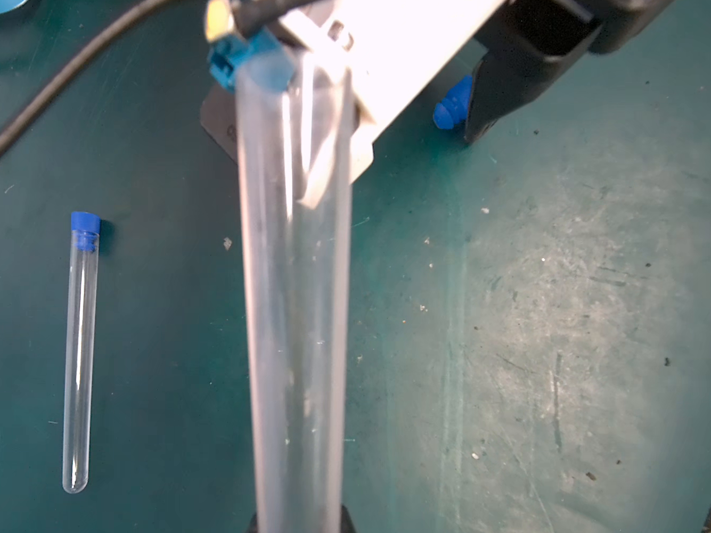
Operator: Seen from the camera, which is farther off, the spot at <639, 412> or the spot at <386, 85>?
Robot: My answer is the spot at <639, 412>.
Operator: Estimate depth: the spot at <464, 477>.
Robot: Approximately 181 mm.
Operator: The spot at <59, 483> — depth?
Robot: 182 mm or so.
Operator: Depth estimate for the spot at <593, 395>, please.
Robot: 186 mm from the camera.
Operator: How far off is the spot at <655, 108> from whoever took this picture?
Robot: Its depth is about 205 mm.
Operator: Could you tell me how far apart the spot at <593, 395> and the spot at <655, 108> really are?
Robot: Looks like 130 mm.
